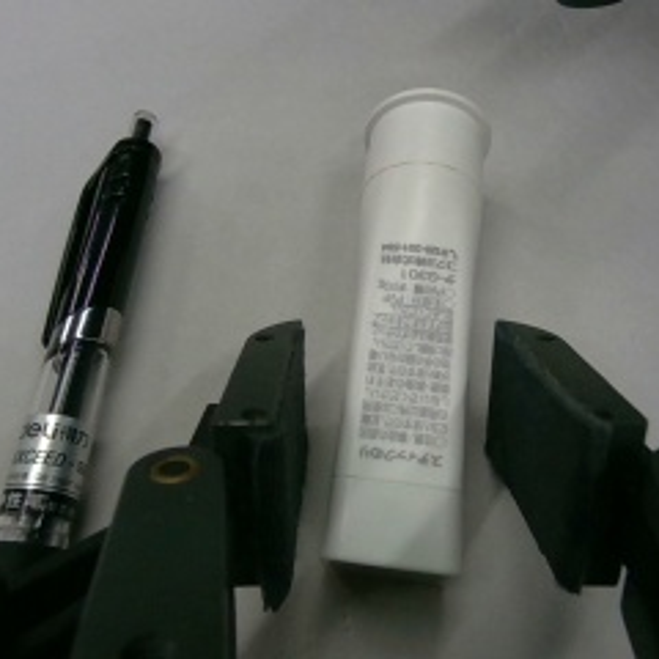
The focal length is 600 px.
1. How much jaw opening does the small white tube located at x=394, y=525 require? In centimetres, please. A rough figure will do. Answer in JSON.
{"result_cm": 2}
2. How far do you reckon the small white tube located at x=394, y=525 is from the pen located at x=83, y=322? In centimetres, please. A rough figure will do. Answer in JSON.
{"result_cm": 7}
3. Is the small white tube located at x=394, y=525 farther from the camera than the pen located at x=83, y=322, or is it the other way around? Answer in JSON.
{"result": "pen"}
